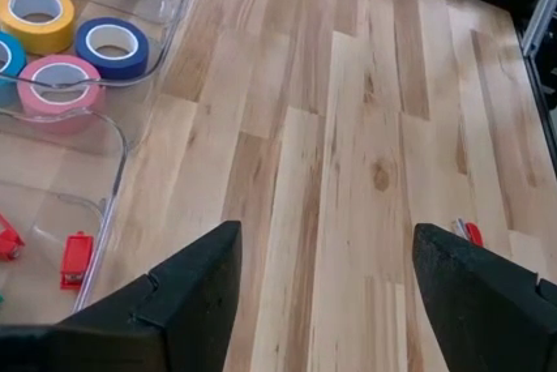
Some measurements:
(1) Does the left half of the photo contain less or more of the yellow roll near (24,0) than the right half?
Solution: more
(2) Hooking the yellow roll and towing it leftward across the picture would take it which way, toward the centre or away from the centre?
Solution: away from the centre
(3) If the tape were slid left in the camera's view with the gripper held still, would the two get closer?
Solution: no
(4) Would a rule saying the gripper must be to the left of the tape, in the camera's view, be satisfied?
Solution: no
